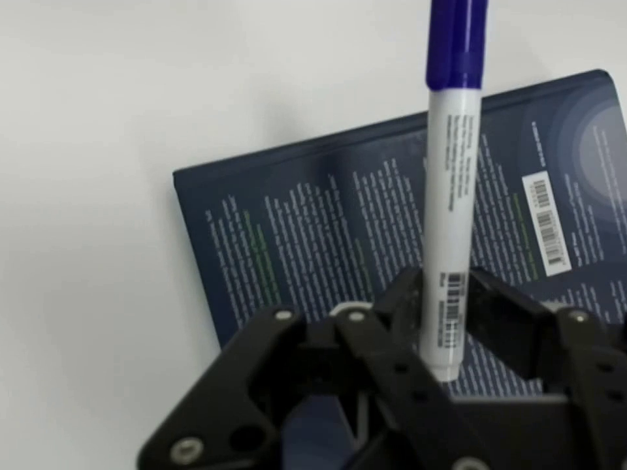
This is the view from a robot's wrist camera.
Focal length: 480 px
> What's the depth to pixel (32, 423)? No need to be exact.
11 inches
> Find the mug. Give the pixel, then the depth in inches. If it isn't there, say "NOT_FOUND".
NOT_FOUND
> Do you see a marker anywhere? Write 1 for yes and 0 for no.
1
